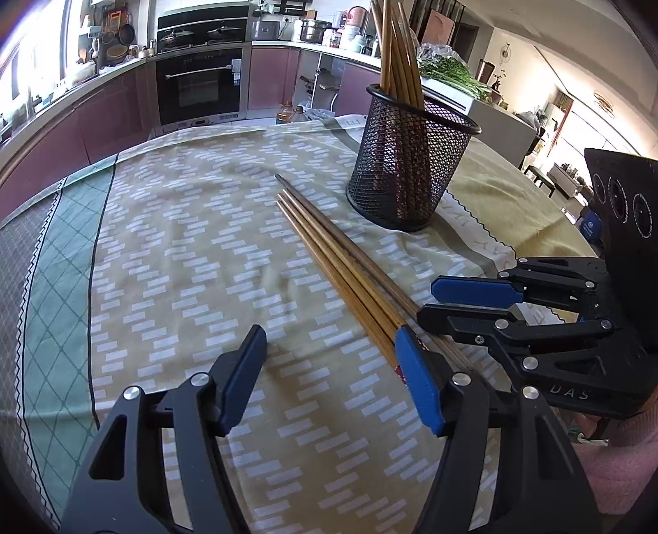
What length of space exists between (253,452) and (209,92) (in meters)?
2.419

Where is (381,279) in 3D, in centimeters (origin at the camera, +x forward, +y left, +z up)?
(16.1, -3.2, -0.9)

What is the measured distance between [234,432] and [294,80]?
232.5cm

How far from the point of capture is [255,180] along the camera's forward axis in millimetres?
205

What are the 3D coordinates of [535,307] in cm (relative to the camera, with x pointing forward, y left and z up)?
(17.0, -18.3, -3.7)

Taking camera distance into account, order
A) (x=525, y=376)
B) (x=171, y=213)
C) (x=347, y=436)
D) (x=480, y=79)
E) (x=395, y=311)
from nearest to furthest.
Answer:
1. (x=525, y=376)
2. (x=347, y=436)
3. (x=395, y=311)
4. (x=171, y=213)
5. (x=480, y=79)

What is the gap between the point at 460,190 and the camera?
10.51 inches

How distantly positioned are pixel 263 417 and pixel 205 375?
0.046 metres

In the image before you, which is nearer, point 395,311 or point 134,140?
point 395,311

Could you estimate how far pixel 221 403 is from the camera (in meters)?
0.063

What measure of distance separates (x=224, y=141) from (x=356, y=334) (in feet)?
0.795

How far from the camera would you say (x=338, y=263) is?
0.158 metres

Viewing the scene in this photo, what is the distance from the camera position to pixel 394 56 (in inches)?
6.02

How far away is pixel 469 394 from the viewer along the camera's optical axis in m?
0.064

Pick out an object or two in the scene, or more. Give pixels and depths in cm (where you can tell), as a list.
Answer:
- patterned tablecloth (186, 254): 14.6 cm
- black mesh holder (411, 164)
- oven (196, 86): 150.7 cm

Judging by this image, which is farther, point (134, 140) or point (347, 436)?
point (134, 140)

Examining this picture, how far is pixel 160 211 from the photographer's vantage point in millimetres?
165

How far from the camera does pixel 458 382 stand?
2.76 inches
